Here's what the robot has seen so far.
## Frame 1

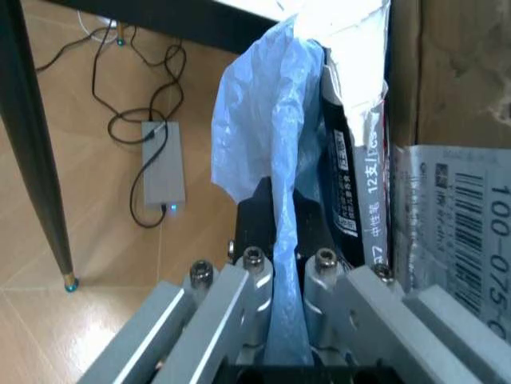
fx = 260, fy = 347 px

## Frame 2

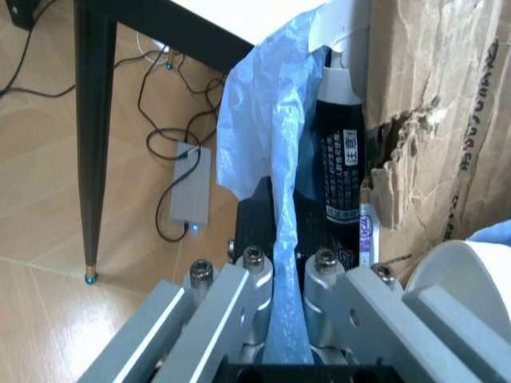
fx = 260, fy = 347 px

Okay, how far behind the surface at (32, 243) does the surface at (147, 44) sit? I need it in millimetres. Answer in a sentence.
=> The surface at (147, 44) is 432 millimetres farther back.
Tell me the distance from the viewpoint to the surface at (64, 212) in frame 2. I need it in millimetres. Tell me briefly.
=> Somewhere near 797 millimetres.
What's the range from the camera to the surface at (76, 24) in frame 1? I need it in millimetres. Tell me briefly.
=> Roughly 1029 millimetres from the viewpoint.
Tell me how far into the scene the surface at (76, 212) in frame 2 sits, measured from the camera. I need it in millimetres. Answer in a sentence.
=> It's about 809 millimetres away.
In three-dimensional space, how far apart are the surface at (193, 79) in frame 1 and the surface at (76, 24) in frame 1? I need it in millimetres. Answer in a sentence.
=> That's roughly 487 millimetres.
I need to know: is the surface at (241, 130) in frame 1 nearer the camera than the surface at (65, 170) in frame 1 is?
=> yes
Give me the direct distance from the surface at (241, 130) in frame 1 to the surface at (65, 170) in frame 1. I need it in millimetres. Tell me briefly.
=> Looks like 918 millimetres.
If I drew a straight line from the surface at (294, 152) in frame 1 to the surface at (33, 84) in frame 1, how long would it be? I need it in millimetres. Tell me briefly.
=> Approximately 386 millimetres.
